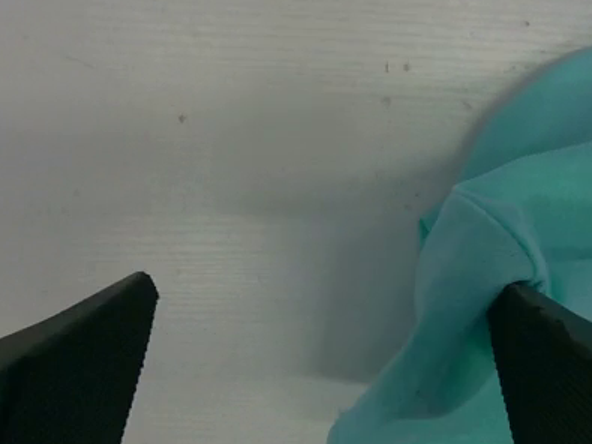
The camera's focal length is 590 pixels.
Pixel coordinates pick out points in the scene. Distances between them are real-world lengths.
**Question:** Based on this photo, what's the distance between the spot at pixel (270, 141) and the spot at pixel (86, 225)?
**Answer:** 89 mm

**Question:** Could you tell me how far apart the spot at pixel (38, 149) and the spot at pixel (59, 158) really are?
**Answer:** 9 mm

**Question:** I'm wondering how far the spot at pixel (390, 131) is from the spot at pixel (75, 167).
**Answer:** 136 mm

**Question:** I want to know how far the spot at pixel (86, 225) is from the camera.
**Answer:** 263 mm

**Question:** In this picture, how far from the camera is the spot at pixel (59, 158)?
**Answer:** 258 mm

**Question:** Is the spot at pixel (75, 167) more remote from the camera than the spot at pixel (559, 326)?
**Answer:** Yep

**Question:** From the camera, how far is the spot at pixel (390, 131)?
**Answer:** 248 mm

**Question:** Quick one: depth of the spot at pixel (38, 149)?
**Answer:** 258 mm

